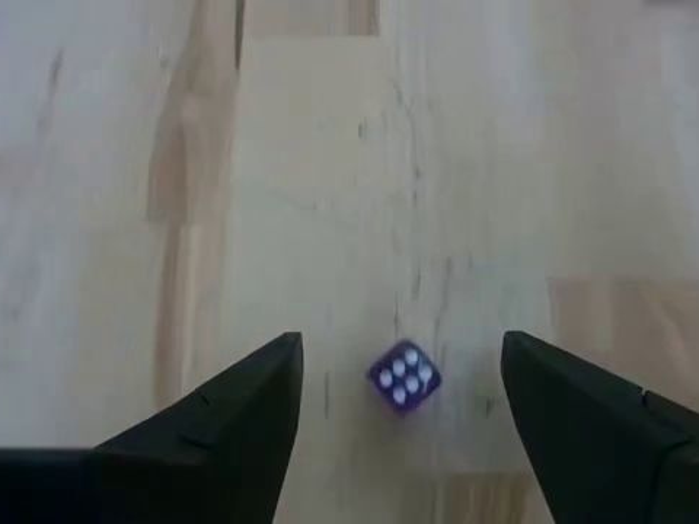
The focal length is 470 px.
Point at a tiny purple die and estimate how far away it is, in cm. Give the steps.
Position in the image: (401, 380)
Endpoints: (385, 352), (424, 400)
Size in the image = sqrt((424 - 385)**2 + (400 - 352)**2) = 62 px
True size ~ 1.5 cm
Distance = focal length * true size / size in the image = 470 * 1.5 / 62 = 11.4 cm
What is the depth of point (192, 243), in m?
0.13
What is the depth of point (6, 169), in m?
0.13
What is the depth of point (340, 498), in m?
0.11
